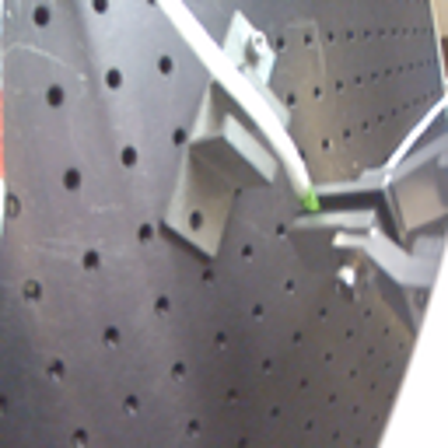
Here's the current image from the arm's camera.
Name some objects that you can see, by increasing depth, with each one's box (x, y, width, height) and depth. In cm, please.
- gray metal bracket: [164, 14, 126, 245]; 15.4 cm
- silver metal bolt: [248, 32, 22, 28]; 17.8 cm

